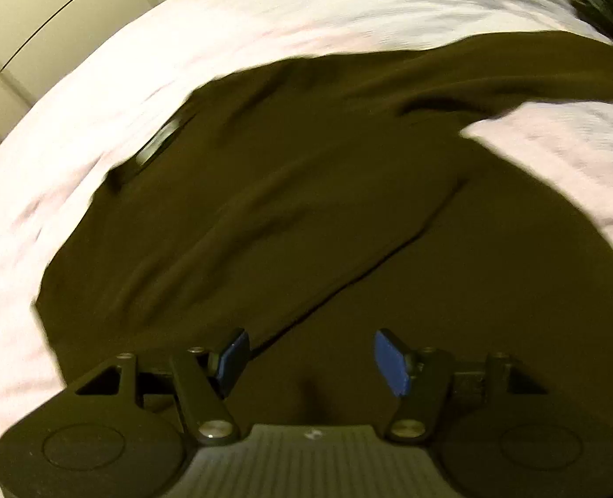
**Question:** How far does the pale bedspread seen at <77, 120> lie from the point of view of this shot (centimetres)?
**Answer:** 47.2 centimetres

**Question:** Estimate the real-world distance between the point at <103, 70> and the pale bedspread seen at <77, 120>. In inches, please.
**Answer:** 7.3 inches

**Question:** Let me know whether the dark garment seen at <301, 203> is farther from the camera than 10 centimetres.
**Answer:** yes

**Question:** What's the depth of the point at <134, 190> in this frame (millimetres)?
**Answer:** 329 millimetres

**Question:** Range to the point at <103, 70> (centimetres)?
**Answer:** 55.7 centimetres

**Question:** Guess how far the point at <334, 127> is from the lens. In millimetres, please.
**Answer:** 284 millimetres

